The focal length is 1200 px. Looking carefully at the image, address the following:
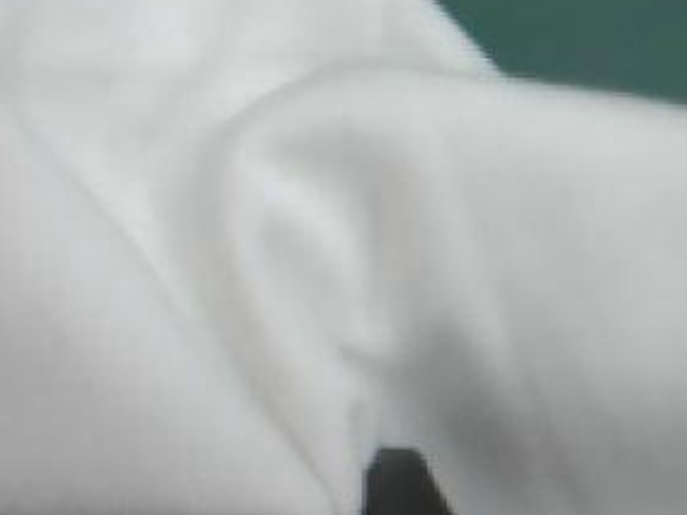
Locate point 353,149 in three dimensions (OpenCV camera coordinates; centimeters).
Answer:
(0.1, -1.1, 12.2)

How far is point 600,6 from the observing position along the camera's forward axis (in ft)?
0.485

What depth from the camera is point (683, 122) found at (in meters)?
0.126

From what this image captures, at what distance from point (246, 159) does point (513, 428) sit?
0.039 metres

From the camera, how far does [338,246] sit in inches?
4.83

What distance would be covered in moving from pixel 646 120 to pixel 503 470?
39 mm

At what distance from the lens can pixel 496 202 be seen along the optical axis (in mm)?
123

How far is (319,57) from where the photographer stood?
0.129m

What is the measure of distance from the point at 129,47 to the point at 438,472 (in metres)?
0.055

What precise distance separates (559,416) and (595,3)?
0.055m

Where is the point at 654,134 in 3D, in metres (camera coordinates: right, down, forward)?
(0.032, -0.013, 0.124)

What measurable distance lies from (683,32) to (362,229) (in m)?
0.053

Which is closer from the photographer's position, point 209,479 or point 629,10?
point 209,479

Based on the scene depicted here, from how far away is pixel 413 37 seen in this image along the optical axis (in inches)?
5.20

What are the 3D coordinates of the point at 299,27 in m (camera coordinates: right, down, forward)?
(-0.005, -0.025, 0.129)

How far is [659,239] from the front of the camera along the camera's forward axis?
0.122 metres

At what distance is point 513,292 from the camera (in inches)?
4.82

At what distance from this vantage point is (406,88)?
0.405 feet

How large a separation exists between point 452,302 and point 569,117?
0.023 meters
